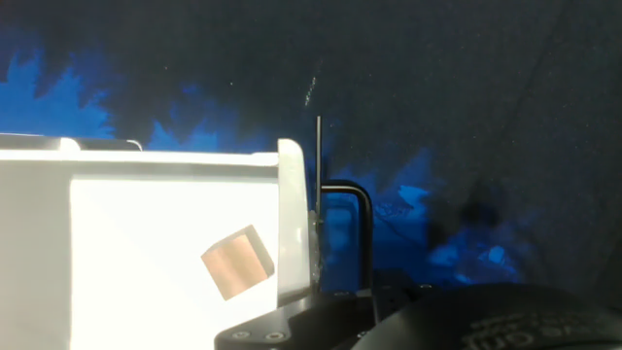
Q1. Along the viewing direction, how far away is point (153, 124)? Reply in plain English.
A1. Point (153, 124) sits about 15.0 in away.

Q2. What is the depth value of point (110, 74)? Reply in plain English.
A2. Depth: 14.9 in.

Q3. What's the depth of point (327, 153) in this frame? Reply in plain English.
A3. It's about 14.9 in away.

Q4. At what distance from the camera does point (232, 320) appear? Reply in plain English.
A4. I'd say 11.2 in.

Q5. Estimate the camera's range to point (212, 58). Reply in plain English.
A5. Depth: 14.8 in.

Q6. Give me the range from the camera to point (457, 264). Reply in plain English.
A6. Its depth is about 15.0 in.

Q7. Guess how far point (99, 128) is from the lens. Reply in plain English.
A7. Close to 15.0 in.

